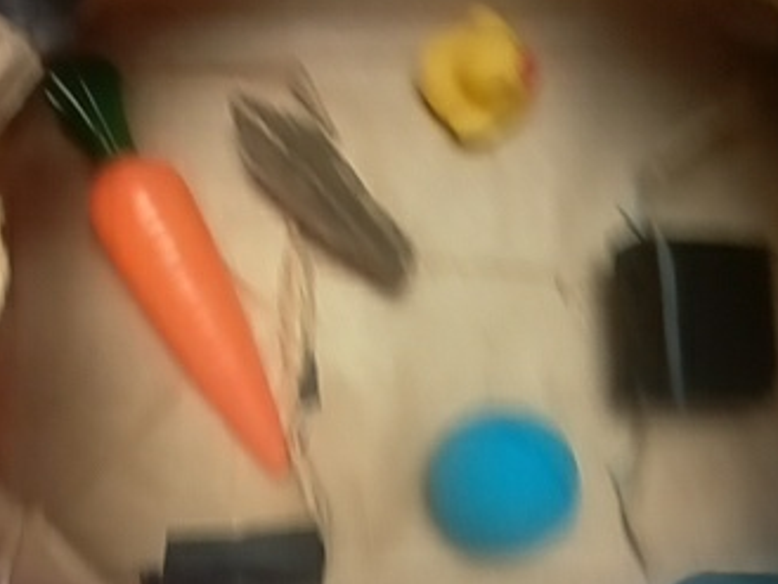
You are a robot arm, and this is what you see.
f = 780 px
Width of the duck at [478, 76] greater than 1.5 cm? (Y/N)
Y.
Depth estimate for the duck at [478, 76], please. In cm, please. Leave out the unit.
22.0
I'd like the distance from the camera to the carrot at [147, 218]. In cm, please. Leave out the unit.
21.6
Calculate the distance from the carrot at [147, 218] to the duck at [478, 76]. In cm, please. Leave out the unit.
10.2
